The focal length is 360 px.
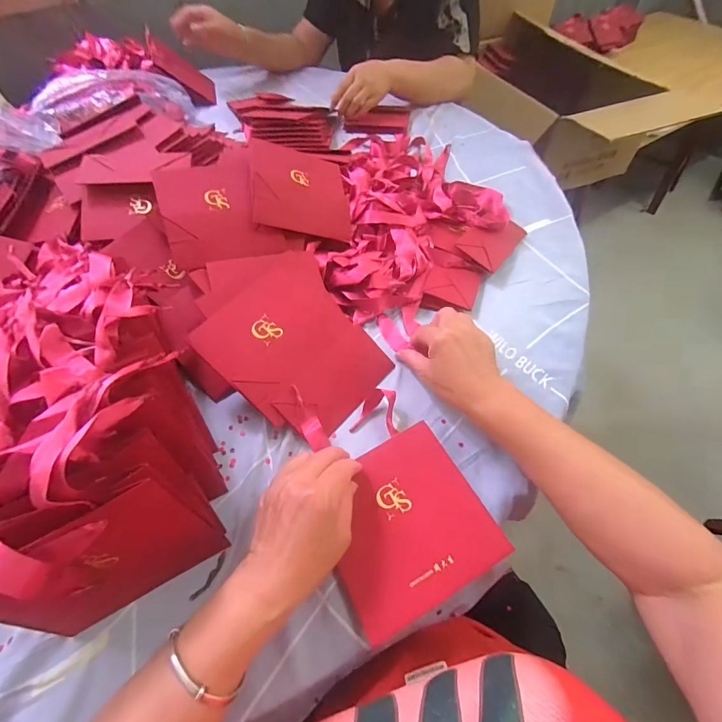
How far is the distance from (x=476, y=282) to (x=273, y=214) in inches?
11.54

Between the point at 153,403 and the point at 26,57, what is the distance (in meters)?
1.318

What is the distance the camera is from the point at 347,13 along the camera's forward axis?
3.233 ft

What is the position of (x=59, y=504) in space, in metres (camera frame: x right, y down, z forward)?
(-0.179, 0.085, 0.212)

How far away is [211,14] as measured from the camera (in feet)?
2.868

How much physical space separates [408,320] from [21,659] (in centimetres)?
48.3

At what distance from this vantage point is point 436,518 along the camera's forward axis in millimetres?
322

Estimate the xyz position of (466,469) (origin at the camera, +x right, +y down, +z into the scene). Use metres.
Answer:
(0.108, 0.111, 0.363)

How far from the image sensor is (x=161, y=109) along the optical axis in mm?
762

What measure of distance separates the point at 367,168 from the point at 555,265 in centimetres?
35.6

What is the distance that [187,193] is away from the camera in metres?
0.467

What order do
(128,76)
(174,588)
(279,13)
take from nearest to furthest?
(174,588)
(128,76)
(279,13)

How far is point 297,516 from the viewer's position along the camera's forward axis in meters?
0.269

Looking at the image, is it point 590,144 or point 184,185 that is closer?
point 184,185

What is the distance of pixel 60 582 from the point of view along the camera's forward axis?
9.06 inches

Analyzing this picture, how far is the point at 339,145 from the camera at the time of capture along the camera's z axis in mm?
772

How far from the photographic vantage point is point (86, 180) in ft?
1.591

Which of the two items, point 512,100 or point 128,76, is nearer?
point 128,76

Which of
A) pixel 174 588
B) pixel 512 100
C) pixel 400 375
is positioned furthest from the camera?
pixel 512 100

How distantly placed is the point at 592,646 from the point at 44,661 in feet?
3.575

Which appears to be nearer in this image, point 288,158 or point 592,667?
point 288,158

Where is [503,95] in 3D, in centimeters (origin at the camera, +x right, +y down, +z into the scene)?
(43.0, -80.2, 107.5)

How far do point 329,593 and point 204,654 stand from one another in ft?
0.342
